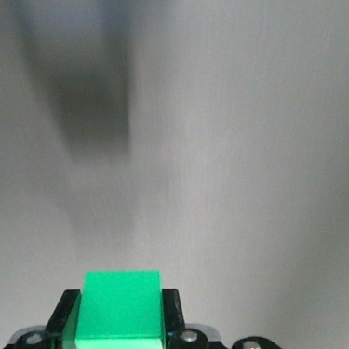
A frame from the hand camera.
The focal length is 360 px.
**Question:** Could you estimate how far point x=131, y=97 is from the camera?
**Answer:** about 19.5 centimeters

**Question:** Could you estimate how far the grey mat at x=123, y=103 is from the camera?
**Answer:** about 19.7 centimeters

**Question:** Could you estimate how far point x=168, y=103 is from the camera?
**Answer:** about 19.9 centimeters

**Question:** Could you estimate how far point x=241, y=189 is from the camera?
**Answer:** about 23.8 centimeters

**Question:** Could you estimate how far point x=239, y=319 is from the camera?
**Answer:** about 32.8 centimeters

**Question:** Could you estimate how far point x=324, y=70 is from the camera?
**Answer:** about 19.6 centimeters

